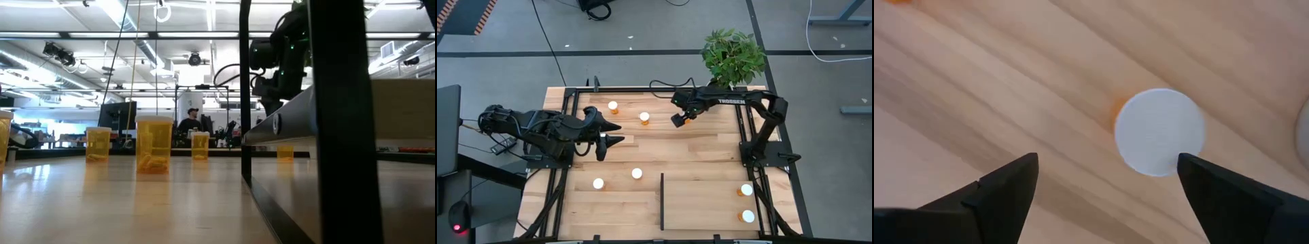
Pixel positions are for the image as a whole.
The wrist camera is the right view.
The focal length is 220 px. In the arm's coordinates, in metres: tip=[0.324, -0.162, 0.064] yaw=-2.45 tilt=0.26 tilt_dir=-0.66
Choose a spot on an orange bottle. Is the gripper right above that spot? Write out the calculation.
Orange bottle: at (1159, 132)
Going straight down, the gripper lands at: (1107, 137)
Error right in the picture ≈ 0.026 m
Error up in the picture ≈ 0.014 m
Picture right, in the arm's axes = (cos(yaw), sin(yaw)) = (cos(-2.45), sin(-2.45)) = (-0.770, -0.638)
Picture up, in the arm's axes = (-sin(yaw), cos(yaw)) = (0.638, -0.770)
Move = error right × picture right + error up × picture up = 0.026 × (-0.770, -0.638) + 0.014 × (0.638, -0.770) = (-0.011, -0.027) m
New position = tip + move = (0.324, -0.162) + (-0.011, -0.027) = (0.313, -0.189) m
Distance to move = √((-0.011)² + (-0.027)²) = 0.029 m
Lined up (within 0.02 m)? 0.029 ≥ 0.02, so no
